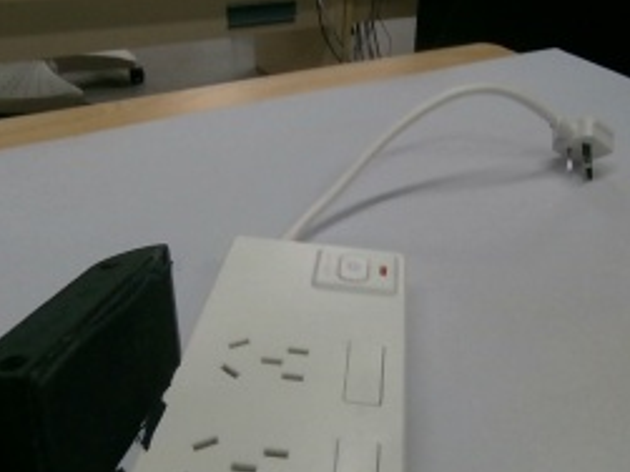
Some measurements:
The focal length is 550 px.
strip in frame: YES
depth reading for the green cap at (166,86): not visible
